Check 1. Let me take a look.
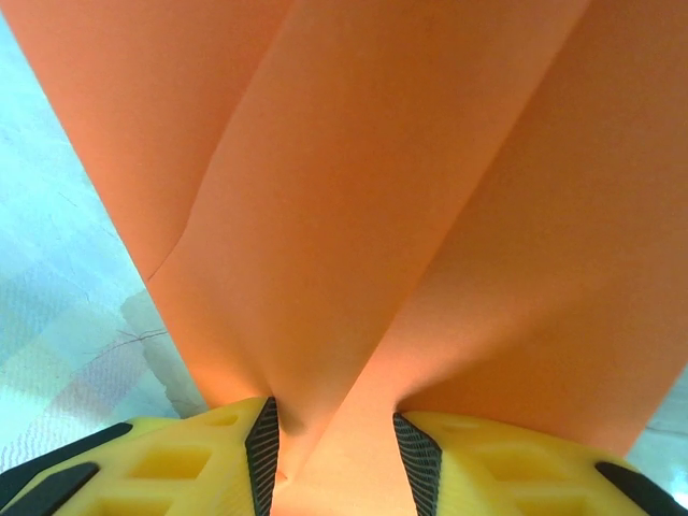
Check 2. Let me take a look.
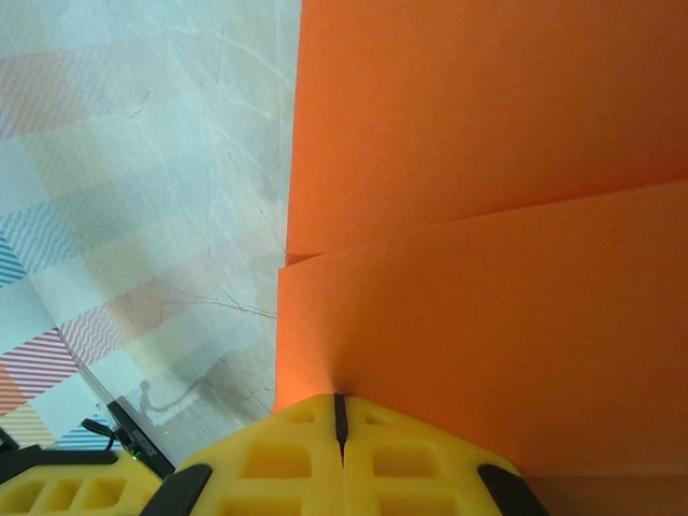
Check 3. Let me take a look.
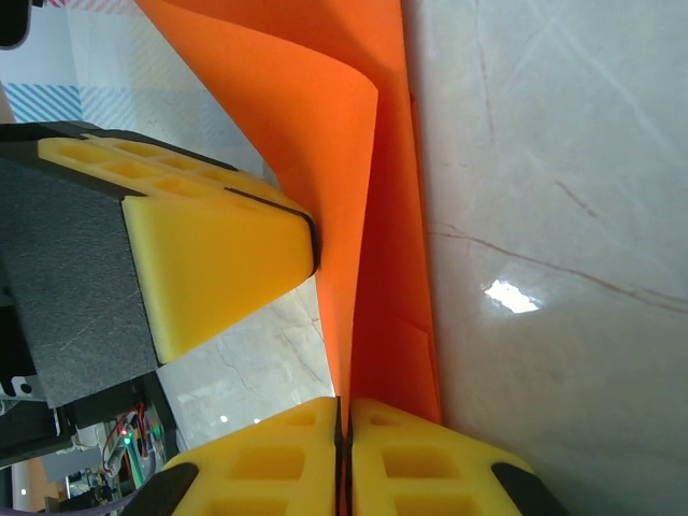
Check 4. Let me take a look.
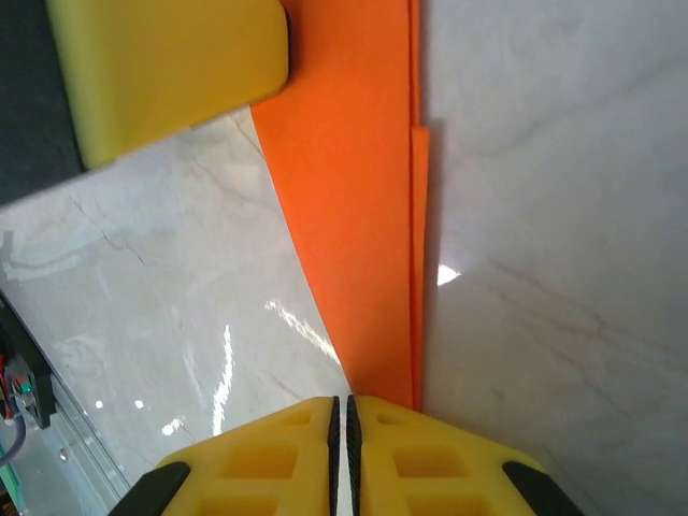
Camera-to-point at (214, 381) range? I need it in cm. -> 13.7 cm
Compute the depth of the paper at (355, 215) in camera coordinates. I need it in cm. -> 7.9 cm
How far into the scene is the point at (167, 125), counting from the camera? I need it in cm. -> 6.2 cm
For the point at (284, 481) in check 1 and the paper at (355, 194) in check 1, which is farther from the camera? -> The point at (284, 481) in check 1
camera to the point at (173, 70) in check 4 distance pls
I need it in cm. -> 6.0 cm
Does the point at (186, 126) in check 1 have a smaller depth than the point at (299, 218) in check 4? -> Yes
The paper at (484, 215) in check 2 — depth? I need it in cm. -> 4.8 cm
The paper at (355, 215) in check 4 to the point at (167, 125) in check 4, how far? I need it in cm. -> 3.5 cm
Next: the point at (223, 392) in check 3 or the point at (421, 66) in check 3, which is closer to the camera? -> The point at (421, 66) in check 3
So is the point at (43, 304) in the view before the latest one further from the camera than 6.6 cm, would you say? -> Yes
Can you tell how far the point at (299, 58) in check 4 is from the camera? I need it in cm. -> 7.7 cm
